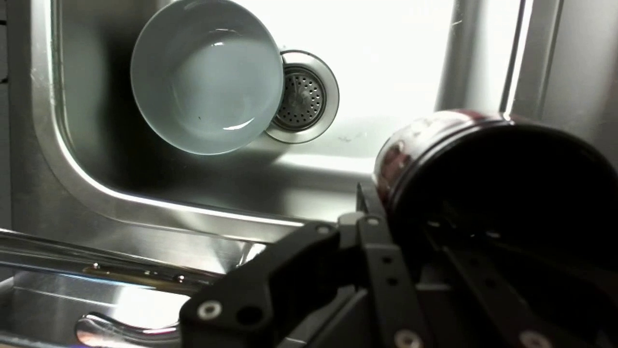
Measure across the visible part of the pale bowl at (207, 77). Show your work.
True span: about 17.9 cm
Edges: (130, 77), (284, 77)
Span in the image = 284 - 130 = 154 px
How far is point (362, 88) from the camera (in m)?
0.448
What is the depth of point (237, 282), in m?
0.094
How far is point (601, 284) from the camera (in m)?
0.098
